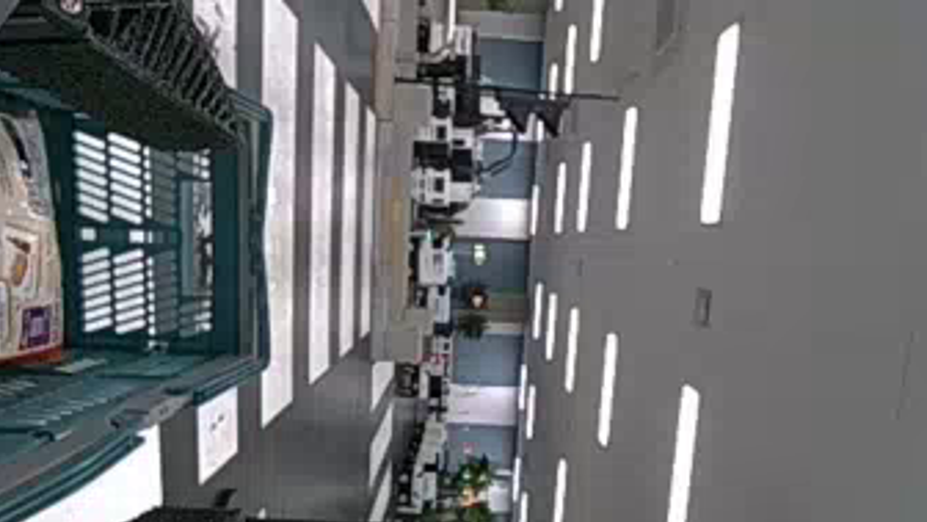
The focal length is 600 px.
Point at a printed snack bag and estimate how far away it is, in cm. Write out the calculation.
Location: (6, 172)
Opposite edges: (9, 118), (19, 361)
Size in the image = √((19 − 9)² + (361 − 118)²) = 243 px
Actual size ≈ 14.8 cm
Depth = focal length × actual size / size in the image = 600 × 14.8 / 243 = 36.5 cm
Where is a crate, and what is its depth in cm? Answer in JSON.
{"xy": [166, 338], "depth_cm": 47.1}
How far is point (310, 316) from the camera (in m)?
4.05
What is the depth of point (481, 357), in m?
12.53
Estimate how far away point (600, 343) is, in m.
7.22
